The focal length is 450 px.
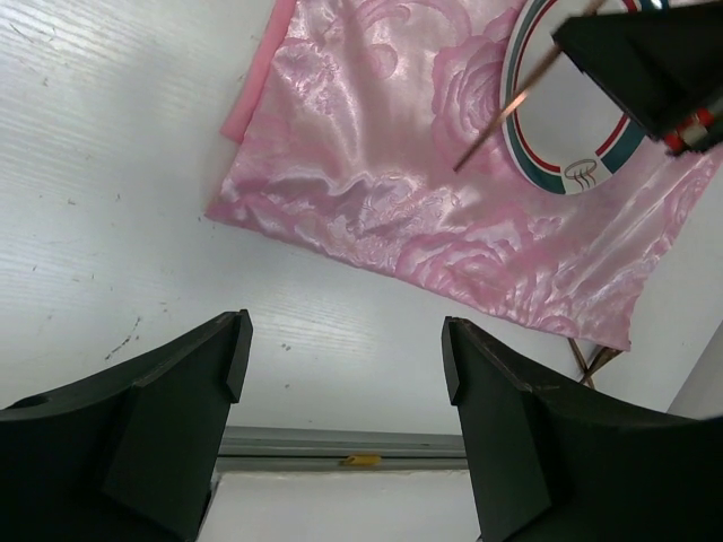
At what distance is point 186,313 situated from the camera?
332mm

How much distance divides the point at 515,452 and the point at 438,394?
16.29 inches

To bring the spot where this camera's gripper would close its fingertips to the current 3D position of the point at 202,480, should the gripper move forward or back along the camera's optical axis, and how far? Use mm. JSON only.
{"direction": "back", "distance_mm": 32}

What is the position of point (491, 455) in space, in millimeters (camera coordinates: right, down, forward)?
(30, 42, 102)

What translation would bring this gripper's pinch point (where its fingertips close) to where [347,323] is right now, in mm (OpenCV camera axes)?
(-7, 27, 248)

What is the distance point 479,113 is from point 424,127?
5.3 centimetres

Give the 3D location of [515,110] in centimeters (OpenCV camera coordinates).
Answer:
(13.1, -14.0, 37.4)

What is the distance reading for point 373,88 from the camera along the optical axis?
0.322 meters

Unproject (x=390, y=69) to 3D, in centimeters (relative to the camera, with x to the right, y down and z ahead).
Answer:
(2.1, -15.0, 32.2)

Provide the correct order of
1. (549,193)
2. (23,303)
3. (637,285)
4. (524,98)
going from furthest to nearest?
1. (637,285)
2. (549,193)
3. (524,98)
4. (23,303)

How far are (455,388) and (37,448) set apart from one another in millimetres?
108

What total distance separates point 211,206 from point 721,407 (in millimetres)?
868

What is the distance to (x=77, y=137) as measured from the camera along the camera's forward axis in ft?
0.860

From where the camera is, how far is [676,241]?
1.863ft

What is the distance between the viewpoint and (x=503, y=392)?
0.093 metres

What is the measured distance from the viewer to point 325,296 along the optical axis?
37.7 cm

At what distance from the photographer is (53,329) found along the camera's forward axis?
297 mm

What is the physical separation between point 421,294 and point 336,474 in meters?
0.208

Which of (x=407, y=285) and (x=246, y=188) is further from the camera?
(x=407, y=285)

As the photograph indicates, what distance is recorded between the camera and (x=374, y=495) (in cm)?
49.3

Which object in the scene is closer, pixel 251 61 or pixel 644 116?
pixel 644 116

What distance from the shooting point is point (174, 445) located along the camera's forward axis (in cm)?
9.9

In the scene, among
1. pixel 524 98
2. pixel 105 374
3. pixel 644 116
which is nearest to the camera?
pixel 105 374

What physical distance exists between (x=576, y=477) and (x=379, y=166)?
305 mm

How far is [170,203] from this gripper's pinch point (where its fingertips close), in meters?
0.204

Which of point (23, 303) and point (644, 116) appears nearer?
point (644, 116)

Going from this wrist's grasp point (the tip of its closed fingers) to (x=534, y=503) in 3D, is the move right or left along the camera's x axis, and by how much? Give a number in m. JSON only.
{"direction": "right", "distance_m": 0.036}
